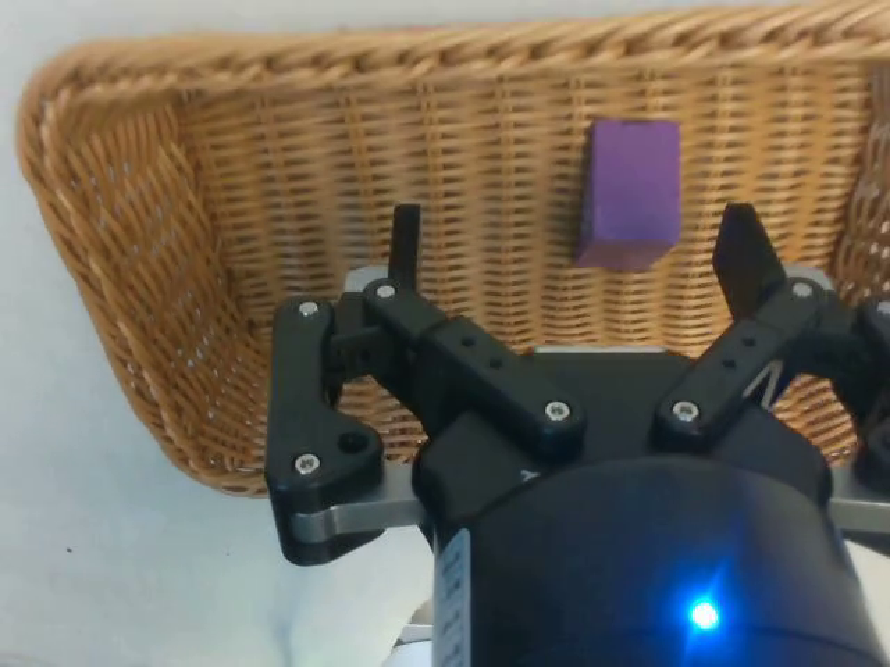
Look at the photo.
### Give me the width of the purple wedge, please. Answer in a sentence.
Side to side, the width of the purple wedge is about 3.2 centimetres.

